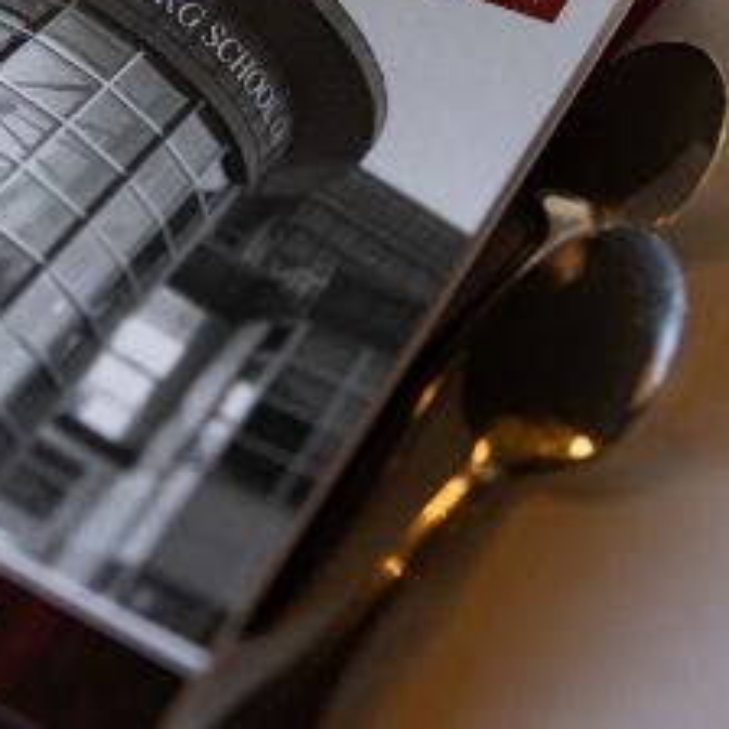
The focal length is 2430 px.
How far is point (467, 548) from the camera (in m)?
0.490
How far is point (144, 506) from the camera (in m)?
0.458
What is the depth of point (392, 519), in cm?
48.3
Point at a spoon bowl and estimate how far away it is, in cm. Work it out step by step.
Pixel: (574, 349)
Edge pixels: (486, 453), (662, 242)
Span in pixels = √((662 - 486)² + (453 - 242)²) = 275 px
True span ≈ 5.6 cm
Distance = focal length · true span / span in pixels = 2430 · 5.6 / 275 = 49.5 cm
